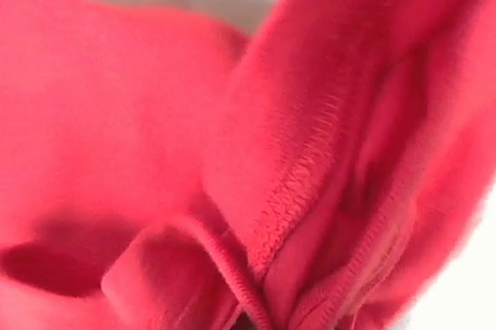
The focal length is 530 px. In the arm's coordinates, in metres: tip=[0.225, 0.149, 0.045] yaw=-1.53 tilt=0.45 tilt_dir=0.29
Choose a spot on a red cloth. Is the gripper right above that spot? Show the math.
Red cloth: at (93, 181)
Spot straight below the gripper: (286, 313)
Error right in the picture ≈ -0.068 m
Error up in the picture ≈ 0.026 m
Picture right, in the arm's axes = (cos(yaw), sin(yaw)) = (cos(-1.53), sin(-1.53)) = (0.041, -0.999)
Picture up, in the arm's axes = (-sin(yaw), cos(yaw)) = (0.999, 0.041)
Move = error right * picture right + error up * picture up = -0.068 * (0.041, -0.999) + 0.026 * (0.999, 0.041) = (0.023, 0.069) m
Target = tip + move = (0.225, 0.149) + (0.023, 0.069) = (0.248, 0.218) m
Length of the move = sqrt(0.023^2 + 0.069^2) = 0.073 m
Lined up (within 0.02 m)? 0.073 >= 0.02, so no
